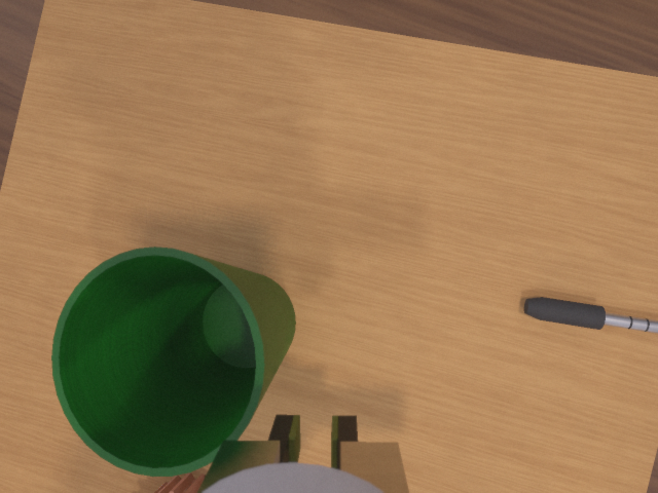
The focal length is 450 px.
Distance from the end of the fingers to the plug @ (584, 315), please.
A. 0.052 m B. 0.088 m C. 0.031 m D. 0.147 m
D
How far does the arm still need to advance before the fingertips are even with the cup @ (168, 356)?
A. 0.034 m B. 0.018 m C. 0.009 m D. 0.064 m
D
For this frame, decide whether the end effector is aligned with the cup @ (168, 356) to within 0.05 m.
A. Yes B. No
B
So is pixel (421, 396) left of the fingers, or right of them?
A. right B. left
A
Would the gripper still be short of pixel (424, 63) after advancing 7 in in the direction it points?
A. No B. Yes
A
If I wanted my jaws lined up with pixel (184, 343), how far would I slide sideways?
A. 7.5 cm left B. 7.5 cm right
A
